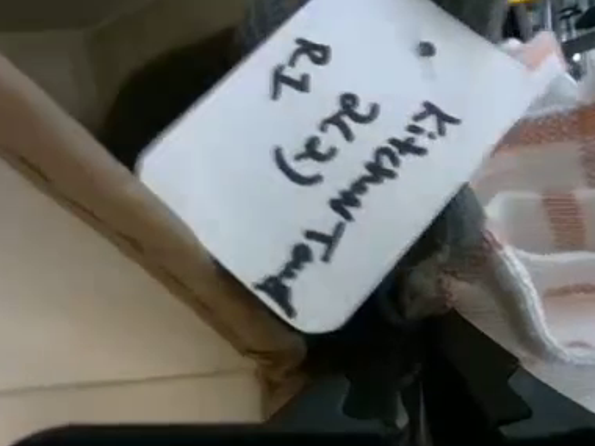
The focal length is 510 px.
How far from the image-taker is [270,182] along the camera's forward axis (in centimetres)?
8.9

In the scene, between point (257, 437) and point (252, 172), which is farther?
point (252, 172)

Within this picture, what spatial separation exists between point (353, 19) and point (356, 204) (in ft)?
0.115

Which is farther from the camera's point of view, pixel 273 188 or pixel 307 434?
pixel 273 188

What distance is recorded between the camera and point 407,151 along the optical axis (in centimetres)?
8.8

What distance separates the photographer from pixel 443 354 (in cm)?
7.3

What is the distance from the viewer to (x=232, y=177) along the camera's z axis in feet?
0.293

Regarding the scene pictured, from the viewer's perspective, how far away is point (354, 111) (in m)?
0.090

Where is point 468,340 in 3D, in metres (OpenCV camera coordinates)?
(0.027, 0.018, 0.077)

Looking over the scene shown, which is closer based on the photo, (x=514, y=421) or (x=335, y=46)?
(x=514, y=421)

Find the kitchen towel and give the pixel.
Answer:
[592,241]

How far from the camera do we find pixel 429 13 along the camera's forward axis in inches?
3.69

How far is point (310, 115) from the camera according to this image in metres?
0.090

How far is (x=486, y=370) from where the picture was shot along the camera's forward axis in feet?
0.219

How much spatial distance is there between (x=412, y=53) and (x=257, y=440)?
77mm

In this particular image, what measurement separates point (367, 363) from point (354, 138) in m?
0.039

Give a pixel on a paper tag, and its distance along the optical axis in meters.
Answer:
[332,141], 0.089 meters

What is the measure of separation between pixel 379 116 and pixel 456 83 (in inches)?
0.61

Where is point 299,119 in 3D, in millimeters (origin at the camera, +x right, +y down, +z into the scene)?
(1, -18, 90)
